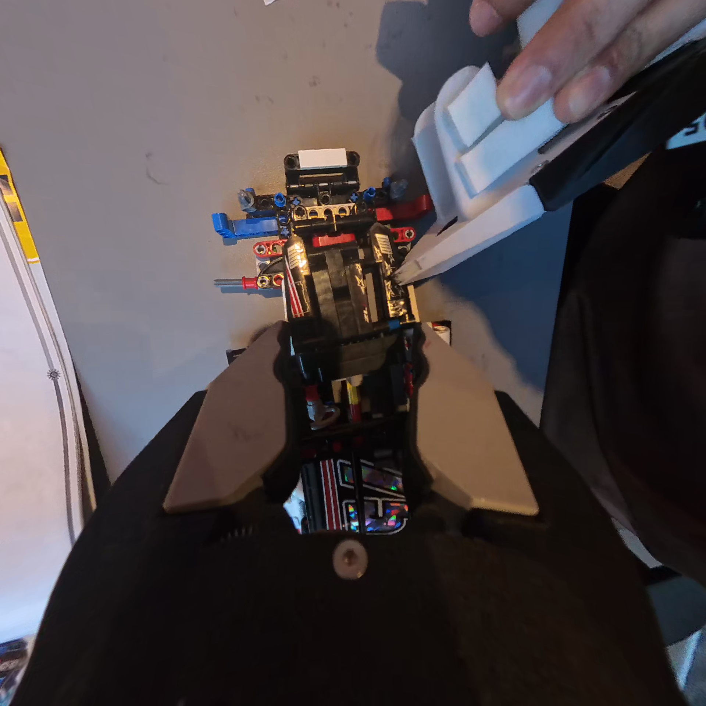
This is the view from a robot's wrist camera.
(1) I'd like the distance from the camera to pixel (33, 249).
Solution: 16 cm.
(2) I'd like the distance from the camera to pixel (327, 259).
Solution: 14 cm.
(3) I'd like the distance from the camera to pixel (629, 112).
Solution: 10 cm.
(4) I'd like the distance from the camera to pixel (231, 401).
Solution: 9 cm.
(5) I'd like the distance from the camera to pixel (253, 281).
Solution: 17 cm.
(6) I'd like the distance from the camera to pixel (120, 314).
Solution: 17 cm.
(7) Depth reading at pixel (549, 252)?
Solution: 21 cm.
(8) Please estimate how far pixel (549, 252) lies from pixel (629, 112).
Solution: 12 cm.
